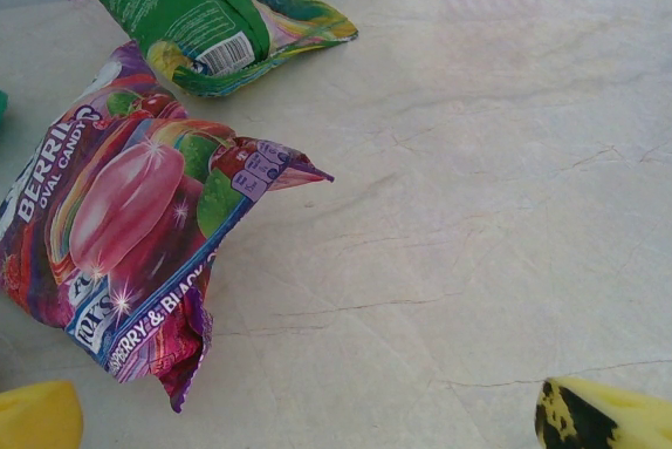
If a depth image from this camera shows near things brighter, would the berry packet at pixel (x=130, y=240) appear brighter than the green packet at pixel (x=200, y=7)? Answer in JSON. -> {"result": "yes"}
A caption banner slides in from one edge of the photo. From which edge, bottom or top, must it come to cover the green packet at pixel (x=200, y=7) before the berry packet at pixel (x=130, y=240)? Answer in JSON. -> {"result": "top"}
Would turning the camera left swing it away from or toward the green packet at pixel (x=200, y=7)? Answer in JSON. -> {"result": "toward"}
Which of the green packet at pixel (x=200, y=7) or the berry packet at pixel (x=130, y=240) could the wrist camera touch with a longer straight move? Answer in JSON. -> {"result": "the green packet"}
